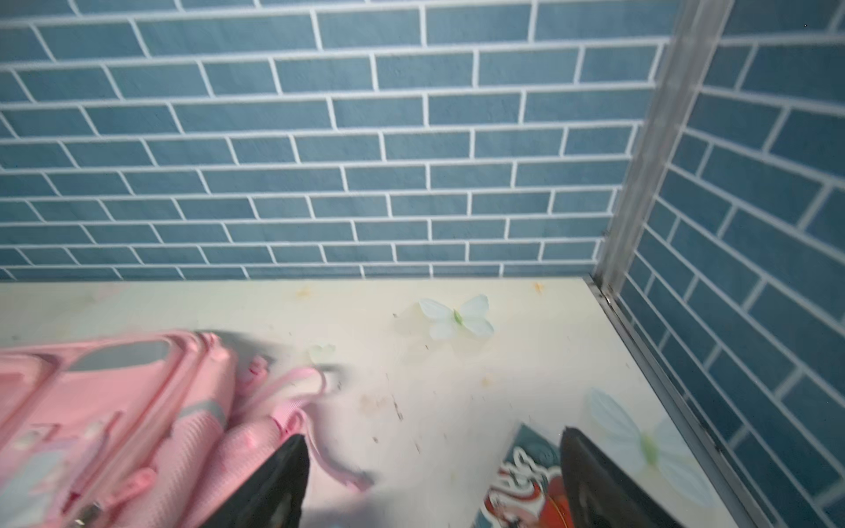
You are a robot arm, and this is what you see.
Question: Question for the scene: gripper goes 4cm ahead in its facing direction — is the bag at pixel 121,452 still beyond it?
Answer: Yes

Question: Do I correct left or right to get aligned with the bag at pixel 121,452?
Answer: Left!

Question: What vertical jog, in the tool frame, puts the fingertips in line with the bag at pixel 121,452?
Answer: 13.8cm down

